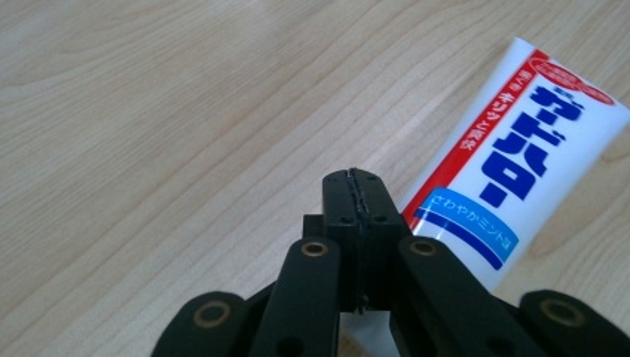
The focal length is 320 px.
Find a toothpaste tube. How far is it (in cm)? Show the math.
Pixel: (513, 174)
Endpoints: (459, 125), (560, 200)
Apparent size = √((560 − 459)² + (200 − 125)²) = 126 px
Physical size ≈ 4.7 cm
Distance from the camera = focal length × physical size ÷ apparent size = 320 × 4.7 ÷ 126 = 11.9 cm
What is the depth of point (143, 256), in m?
0.135
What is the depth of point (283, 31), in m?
0.170
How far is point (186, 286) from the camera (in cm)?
13.0
